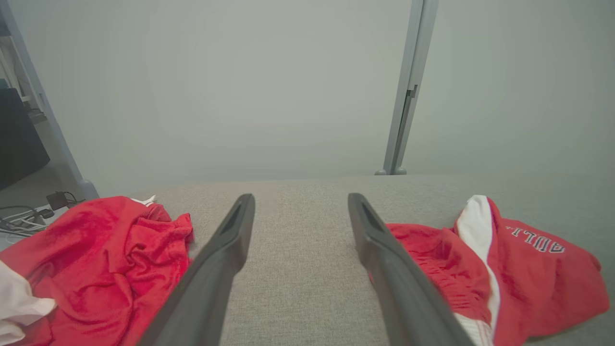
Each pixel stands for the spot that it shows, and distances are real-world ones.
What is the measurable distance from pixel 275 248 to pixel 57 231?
0.831 feet

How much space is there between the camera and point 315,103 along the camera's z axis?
0.671 meters

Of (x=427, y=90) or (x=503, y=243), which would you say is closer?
(x=503, y=243)

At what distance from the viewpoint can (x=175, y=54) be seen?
1.910 ft

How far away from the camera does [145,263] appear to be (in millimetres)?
241

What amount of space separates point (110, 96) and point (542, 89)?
1.259 metres

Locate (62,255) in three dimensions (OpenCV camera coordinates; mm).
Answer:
(-279, 82, 255)

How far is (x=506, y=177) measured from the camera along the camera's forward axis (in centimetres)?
47.7

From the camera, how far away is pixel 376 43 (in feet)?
1.997

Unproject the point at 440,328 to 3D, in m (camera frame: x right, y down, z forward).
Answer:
(0.030, 0.032, 0.052)

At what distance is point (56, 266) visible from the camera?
25.0cm

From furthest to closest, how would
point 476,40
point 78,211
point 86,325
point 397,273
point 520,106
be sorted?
point 520,106 > point 476,40 > point 78,211 > point 86,325 > point 397,273

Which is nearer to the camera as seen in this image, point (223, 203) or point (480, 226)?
point (480, 226)

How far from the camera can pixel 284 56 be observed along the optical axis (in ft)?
1.990

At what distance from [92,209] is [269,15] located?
546 mm

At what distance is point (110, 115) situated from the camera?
2.093 feet

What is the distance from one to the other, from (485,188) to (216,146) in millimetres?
671

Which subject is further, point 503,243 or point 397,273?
point 503,243

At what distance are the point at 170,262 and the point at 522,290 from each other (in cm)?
32.5

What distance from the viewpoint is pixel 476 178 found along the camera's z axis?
471 millimetres

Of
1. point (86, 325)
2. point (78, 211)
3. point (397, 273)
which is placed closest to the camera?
point (397, 273)

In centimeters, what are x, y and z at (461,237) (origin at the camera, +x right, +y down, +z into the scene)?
(15.1, 5.3, 22.8)

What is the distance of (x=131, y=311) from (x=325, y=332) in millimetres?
173
